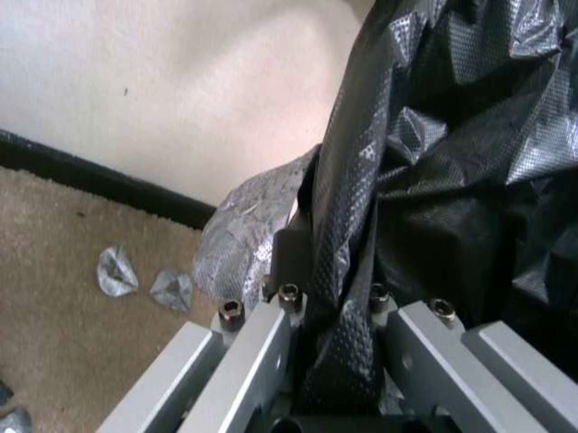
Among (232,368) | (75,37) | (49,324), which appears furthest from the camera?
(49,324)

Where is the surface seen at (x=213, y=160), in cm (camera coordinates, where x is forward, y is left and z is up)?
(42.0, 11.0, 6.2)

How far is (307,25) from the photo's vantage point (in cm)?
30.0

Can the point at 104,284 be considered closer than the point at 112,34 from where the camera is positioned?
No

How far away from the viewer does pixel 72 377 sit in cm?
34.9

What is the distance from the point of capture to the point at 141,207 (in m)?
0.47

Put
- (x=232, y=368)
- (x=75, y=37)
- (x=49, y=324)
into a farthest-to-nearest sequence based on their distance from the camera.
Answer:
(x=49, y=324), (x=75, y=37), (x=232, y=368)

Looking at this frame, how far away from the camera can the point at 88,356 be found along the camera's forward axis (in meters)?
0.36

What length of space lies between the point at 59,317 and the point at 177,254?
6.40 inches

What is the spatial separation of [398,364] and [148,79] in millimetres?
342

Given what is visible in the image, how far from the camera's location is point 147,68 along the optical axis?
0.32 meters

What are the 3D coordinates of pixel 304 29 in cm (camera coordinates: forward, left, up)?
(30.3, -1.5, 14.7)

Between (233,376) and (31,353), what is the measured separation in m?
0.40

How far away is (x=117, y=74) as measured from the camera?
1.059 ft

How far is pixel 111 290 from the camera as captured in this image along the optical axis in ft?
1.32

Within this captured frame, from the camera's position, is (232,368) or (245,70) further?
(245,70)

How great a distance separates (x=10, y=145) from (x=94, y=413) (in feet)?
0.90

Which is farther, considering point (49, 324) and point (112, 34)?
point (49, 324)

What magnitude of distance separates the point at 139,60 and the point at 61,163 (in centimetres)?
18.7

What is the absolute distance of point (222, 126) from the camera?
1.246 feet

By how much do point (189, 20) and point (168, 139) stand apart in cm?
13.6

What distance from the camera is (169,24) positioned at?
0.29 meters

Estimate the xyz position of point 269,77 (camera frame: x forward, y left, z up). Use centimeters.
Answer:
(33.6, 2.4, 12.2)
